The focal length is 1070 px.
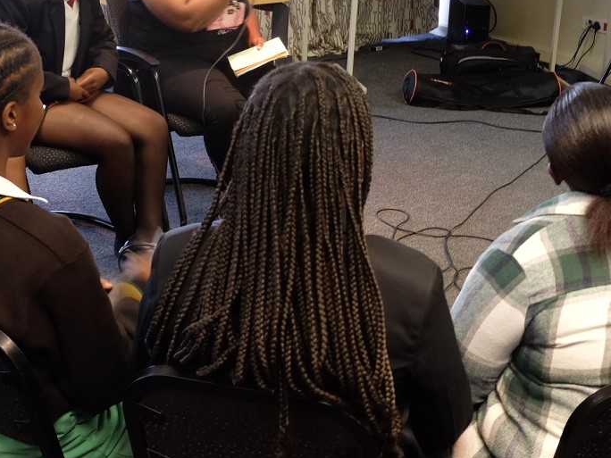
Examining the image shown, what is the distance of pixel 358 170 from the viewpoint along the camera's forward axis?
48.5 inches

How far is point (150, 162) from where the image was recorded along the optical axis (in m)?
3.03

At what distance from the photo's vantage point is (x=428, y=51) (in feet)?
19.3

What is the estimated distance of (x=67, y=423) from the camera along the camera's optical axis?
1.53 metres

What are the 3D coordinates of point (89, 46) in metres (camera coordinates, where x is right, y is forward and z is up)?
(-0.62, 3.12, 0.53)

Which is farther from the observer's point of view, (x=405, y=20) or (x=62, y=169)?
(x=405, y=20)

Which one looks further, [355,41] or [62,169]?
[355,41]

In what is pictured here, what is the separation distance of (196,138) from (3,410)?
3.17m

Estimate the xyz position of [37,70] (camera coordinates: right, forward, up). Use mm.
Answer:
(-391, 1612, 236)

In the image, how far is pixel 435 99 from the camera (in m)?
4.81

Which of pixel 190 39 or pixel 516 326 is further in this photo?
pixel 190 39

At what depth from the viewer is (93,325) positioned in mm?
1469

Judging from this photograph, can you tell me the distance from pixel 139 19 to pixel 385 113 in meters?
1.67

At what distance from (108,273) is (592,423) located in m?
2.02

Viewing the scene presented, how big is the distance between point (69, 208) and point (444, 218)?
1225 millimetres

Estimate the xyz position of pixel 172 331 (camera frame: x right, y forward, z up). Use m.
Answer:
(-0.15, 1.30, -0.12)

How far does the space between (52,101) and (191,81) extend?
428 millimetres

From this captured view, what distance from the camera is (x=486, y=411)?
4.79ft

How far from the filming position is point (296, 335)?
47.5 inches

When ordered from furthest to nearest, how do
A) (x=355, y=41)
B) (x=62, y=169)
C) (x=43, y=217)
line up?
(x=355, y=41) > (x=62, y=169) > (x=43, y=217)

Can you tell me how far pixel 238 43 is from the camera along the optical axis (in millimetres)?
3367

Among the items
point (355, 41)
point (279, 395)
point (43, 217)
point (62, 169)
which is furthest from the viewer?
point (355, 41)

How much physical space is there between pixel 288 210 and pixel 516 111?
12.4ft
